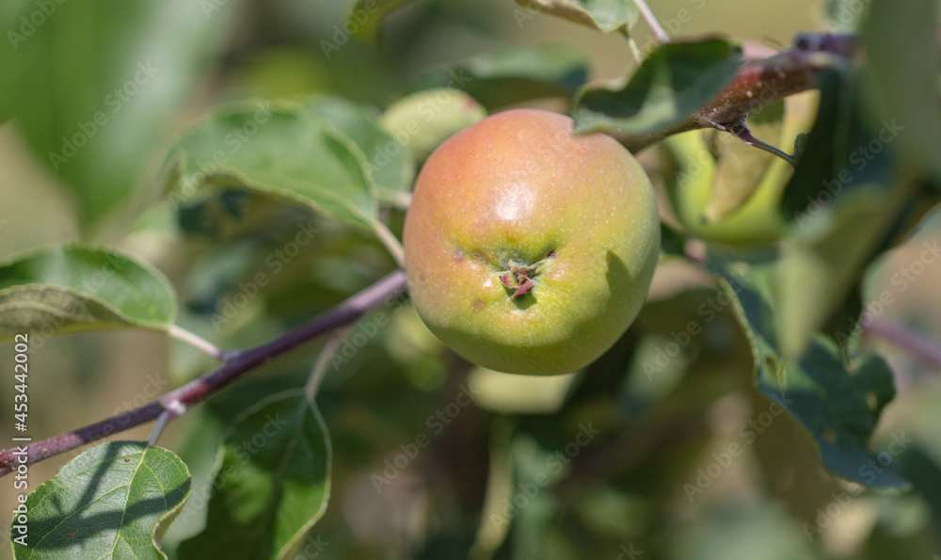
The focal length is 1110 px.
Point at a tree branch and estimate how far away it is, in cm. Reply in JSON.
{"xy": [763, 85], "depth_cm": 24.7}
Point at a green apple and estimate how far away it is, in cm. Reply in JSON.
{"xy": [531, 243], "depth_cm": 26.4}
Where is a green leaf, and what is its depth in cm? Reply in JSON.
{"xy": [814, 380], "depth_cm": 31.8}
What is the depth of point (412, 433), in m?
0.453
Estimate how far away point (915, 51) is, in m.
0.203
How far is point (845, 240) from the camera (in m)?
0.208
